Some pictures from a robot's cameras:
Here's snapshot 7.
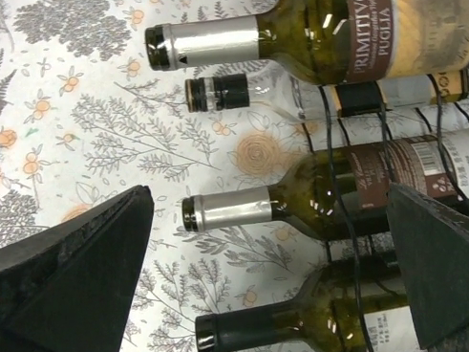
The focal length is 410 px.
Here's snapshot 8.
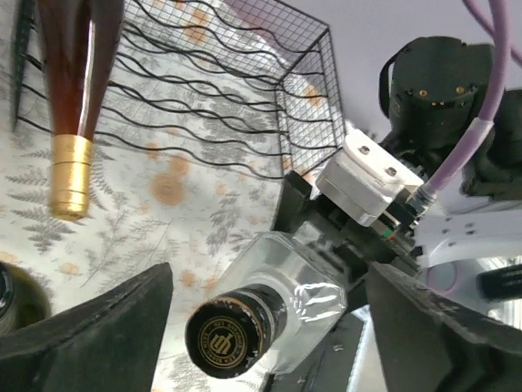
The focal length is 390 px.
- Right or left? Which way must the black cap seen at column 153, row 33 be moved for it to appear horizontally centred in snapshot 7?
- right
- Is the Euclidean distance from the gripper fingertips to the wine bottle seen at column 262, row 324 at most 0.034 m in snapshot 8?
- yes
